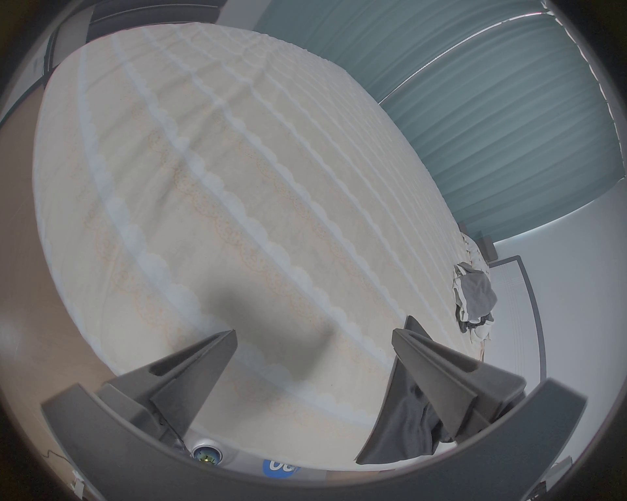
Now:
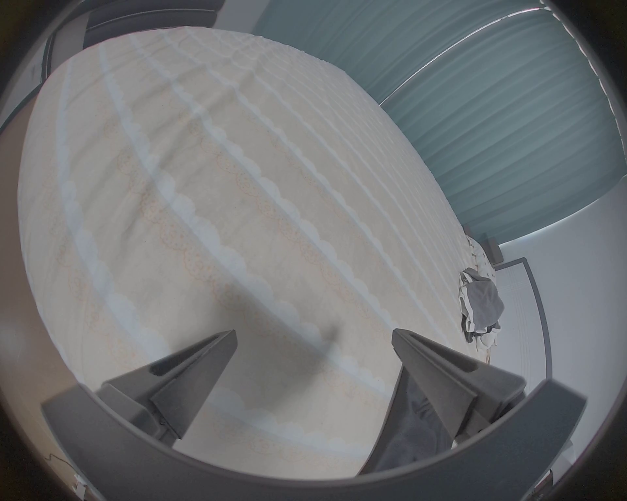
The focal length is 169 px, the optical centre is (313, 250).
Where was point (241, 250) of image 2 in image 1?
[263, 221]
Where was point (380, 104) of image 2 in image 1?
[379, 103]
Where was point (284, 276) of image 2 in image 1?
[299, 246]
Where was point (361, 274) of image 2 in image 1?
[362, 252]
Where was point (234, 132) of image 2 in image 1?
[252, 124]
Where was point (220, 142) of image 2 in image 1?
[241, 132]
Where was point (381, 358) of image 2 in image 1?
[382, 330]
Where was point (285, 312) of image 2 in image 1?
[300, 277]
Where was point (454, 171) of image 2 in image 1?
[450, 170]
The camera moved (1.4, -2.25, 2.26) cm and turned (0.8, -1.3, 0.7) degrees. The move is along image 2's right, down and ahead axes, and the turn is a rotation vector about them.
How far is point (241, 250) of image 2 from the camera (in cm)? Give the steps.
In image 1: (263, 221)
Lens distortion: small
Corrected for the turn = (263, 221) rotated by (-0.8, 1.3, -0.7) degrees = (267, 224)
Parallax in x = 267 - 241 = 26 px
Pixels from centre = 267 - 313 = -46 px
Depth = (focal length × move right - pixels from centre × move ahead) / parallax = (169 × 1.4 - (-46) × 2.26) / 26 = (236.6 - (-103.96)) / 26 = 340.56 / 26 = 13.1 cm
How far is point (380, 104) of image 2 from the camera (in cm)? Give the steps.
In image 1: (379, 103)
Lens distortion: too large to triangulate
Estimated depth ≈ 104.5 cm
